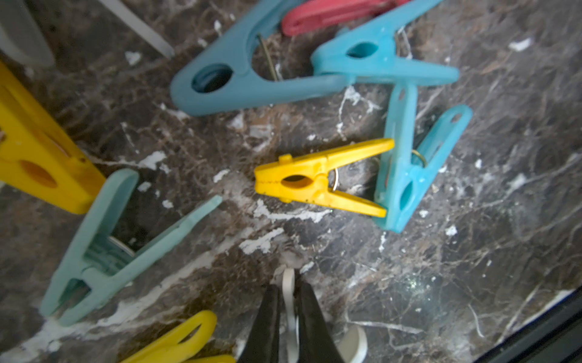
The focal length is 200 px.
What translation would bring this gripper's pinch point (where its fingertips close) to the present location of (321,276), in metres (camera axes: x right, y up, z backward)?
(0.016, 0.007, -0.004)

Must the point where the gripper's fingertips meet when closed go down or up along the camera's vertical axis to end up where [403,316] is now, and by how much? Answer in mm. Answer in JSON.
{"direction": "down", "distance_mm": 18}

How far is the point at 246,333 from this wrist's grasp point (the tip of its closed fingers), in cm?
2.9

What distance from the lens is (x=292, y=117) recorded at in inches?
3.24

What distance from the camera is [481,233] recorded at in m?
0.106

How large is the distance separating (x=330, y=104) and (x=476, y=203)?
0.089m

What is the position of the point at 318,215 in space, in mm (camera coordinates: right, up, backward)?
(14, -15, -92)

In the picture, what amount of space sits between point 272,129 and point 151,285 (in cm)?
8.2

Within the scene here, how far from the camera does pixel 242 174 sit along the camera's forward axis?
0.277 feet

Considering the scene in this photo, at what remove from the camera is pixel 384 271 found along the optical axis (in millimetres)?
103

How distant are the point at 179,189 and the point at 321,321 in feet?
0.234

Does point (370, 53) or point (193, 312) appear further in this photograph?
point (193, 312)

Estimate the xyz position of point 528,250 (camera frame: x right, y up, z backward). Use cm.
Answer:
(13.3, -3.6, -11.3)

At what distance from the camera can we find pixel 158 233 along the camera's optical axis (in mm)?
85

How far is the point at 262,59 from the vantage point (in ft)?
0.251

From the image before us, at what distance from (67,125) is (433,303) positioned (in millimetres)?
183

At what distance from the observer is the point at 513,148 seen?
0.323 feet

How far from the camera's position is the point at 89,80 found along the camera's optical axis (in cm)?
7.1

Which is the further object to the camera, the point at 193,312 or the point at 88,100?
the point at 193,312

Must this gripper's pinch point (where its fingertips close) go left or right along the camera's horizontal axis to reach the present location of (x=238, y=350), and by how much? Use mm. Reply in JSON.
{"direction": "left", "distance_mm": 25}

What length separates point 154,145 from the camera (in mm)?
78

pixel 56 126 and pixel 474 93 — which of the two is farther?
pixel 474 93

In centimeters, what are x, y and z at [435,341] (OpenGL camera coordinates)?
(8.5, -8.7, -11.8)

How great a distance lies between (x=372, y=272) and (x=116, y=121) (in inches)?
4.97
